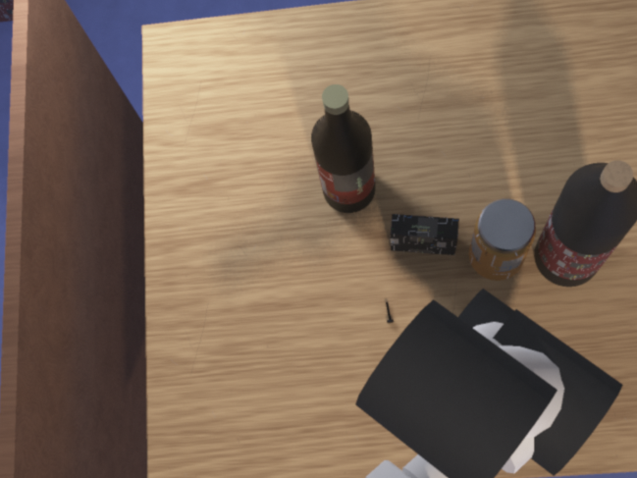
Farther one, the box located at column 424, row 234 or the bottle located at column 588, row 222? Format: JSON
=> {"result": "box"}
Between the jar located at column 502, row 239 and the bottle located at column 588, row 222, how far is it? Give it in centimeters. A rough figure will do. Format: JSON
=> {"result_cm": 13}
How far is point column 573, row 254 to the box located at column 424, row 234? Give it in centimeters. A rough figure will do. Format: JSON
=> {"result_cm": 19}
